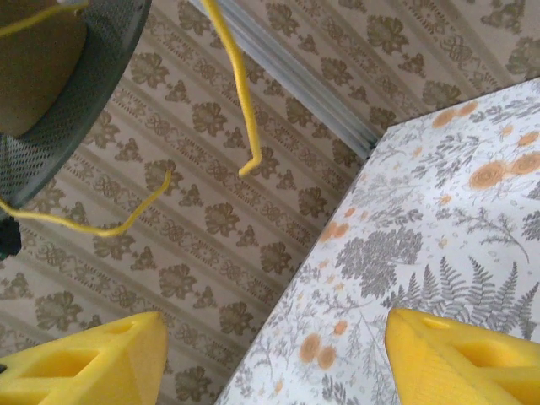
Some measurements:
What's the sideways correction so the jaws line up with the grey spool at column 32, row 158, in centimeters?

left: 12.4 cm

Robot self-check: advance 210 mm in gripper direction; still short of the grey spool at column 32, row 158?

no

